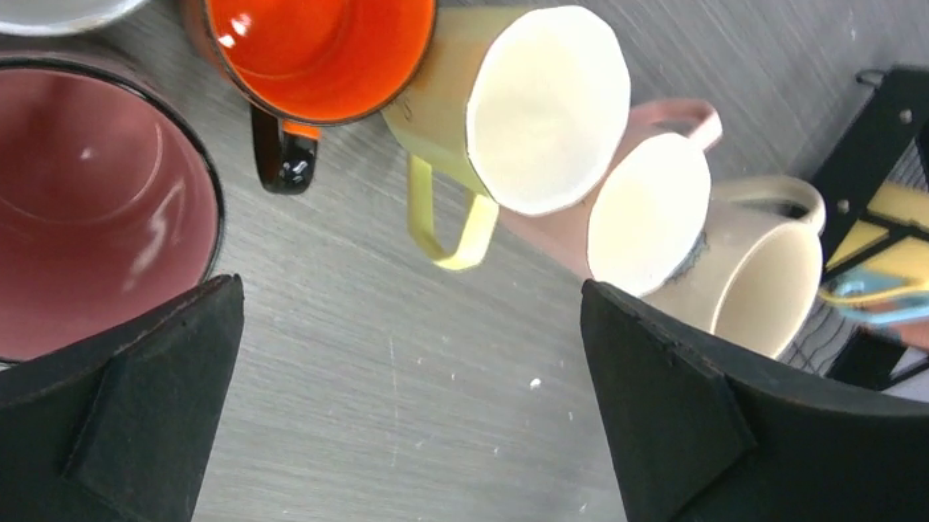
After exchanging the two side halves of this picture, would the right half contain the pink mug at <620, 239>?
no
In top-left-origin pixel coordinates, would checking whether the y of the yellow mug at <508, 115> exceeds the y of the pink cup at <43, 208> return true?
no
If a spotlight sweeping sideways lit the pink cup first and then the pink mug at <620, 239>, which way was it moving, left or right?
right
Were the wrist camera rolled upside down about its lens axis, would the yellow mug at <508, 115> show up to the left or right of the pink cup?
left
